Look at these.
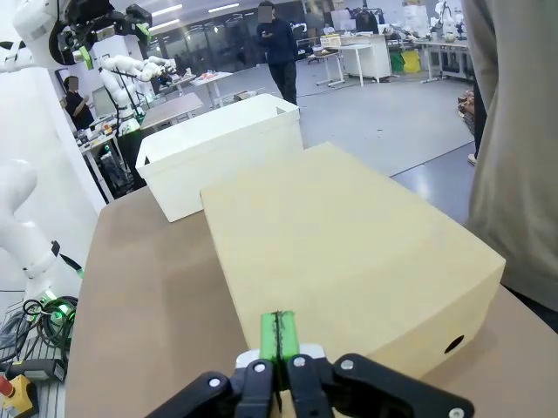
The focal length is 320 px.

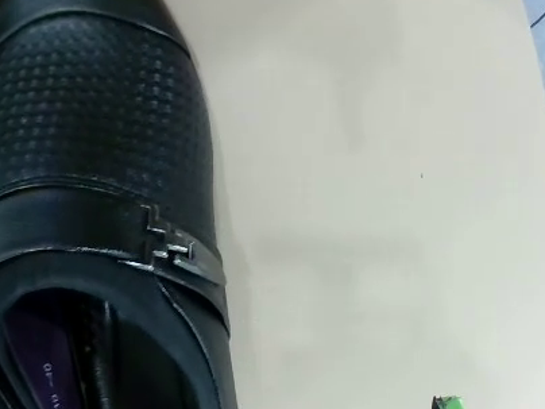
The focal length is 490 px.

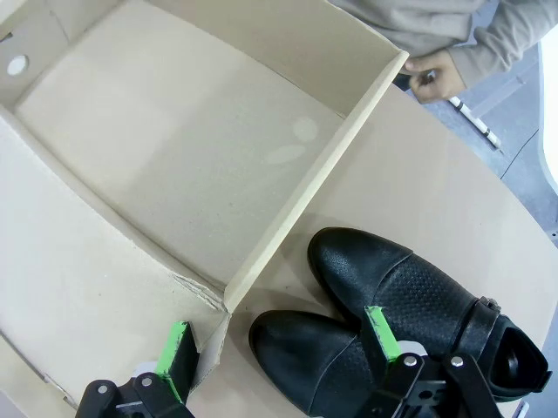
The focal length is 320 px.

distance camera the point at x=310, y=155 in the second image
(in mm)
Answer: 224 mm
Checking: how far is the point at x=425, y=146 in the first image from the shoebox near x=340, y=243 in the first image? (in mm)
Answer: 2729 mm
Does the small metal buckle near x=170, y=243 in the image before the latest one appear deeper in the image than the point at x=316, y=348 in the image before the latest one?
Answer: no
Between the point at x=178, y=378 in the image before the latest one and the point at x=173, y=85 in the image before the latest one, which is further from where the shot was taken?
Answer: the point at x=173, y=85 in the image before the latest one
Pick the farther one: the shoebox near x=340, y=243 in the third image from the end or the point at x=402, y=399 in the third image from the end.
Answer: the shoebox near x=340, y=243 in the third image from the end
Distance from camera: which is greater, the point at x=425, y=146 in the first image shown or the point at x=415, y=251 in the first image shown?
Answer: the point at x=425, y=146 in the first image shown
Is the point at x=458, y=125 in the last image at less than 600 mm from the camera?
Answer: no
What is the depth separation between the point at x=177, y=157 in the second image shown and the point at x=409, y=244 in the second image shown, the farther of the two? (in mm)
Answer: 59 mm
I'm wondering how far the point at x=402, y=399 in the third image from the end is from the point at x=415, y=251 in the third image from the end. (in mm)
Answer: 209 mm
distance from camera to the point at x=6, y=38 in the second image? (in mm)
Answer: 166 mm
